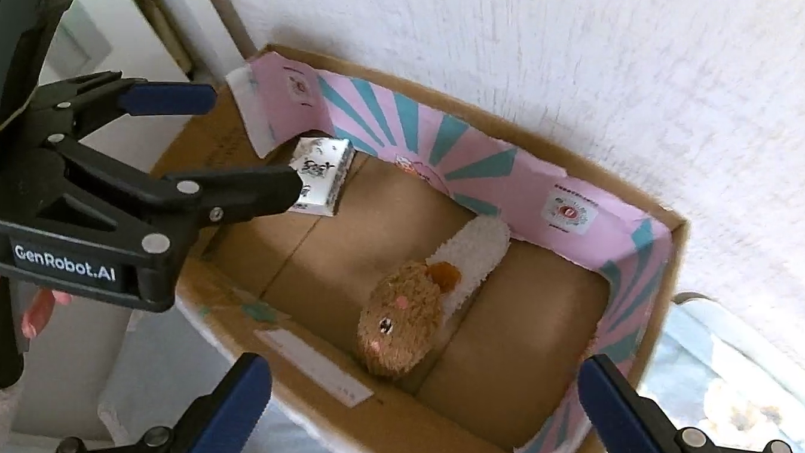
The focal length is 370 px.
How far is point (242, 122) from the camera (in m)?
0.233
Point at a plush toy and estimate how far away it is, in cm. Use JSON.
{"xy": [406, 311], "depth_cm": 19.8}
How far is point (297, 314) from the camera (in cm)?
24.4
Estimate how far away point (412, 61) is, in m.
0.168
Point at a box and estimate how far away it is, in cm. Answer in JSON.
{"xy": [496, 389], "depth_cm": 21.2}
